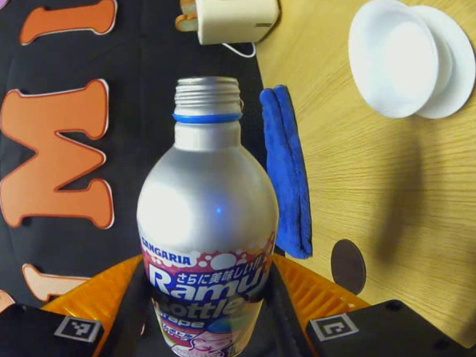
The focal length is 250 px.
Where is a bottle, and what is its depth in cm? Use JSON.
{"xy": [205, 204], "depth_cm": 8.3}
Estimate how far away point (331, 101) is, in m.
0.282
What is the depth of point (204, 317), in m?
0.092
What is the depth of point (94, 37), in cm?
52.4
